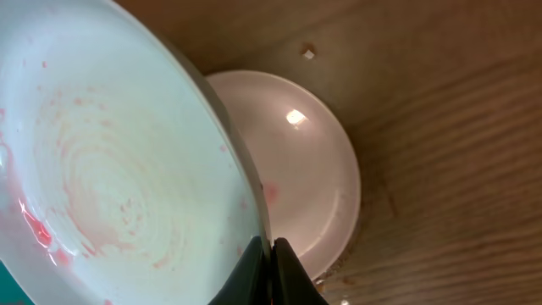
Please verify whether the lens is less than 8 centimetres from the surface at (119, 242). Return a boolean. False
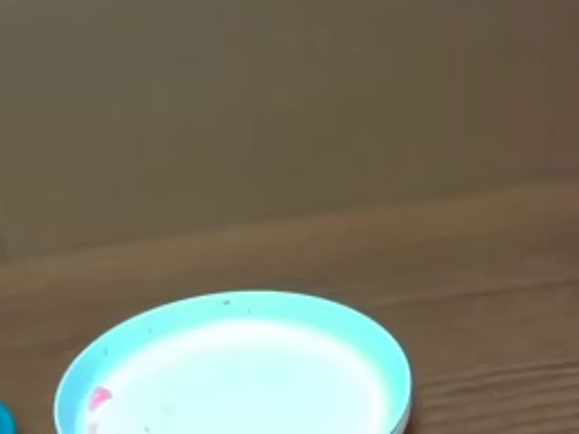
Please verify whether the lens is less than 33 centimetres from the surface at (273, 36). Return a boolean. False
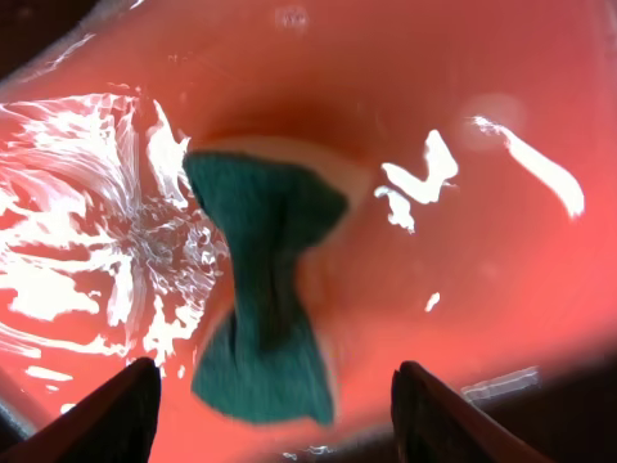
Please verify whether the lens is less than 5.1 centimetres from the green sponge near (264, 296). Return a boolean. False
